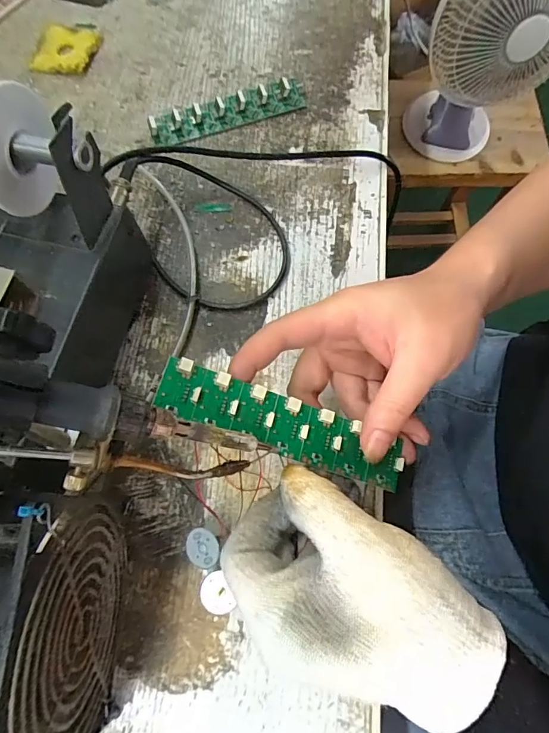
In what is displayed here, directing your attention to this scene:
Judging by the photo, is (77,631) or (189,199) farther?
(189,199)

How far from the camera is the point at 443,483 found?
36.7 cm

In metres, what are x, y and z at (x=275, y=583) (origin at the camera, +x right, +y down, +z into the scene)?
(0.001, 0.093, 0.185)

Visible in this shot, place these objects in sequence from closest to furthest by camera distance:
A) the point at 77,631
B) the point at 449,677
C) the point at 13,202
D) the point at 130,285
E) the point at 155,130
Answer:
the point at 449,677 < the point at 77,631 < the point at 13,202 < the point at 130,285 < the point at 155,130

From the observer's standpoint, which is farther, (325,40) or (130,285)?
(325,40)

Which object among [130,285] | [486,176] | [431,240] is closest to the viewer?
[130,285]

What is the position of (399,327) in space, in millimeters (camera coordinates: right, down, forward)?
(66, -21, 227)

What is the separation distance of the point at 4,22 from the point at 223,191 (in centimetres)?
30.4

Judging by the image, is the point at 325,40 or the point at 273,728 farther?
the point at 325,40

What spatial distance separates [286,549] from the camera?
21.6 centimetres

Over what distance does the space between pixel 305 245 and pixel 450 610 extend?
26.1 cm

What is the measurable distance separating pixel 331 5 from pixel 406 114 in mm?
390

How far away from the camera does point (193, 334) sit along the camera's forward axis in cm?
32.1

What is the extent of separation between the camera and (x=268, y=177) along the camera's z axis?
360mm

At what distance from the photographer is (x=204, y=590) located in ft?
0.83

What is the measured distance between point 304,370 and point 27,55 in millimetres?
422

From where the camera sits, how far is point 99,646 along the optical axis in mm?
223

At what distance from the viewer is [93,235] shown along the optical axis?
0.26 meters

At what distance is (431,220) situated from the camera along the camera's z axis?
1.04m

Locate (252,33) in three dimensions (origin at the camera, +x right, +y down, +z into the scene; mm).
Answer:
(-21, -319, 414)

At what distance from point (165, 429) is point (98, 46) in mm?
419

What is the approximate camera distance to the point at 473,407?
0.41 metres

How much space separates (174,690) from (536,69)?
2.681 ft
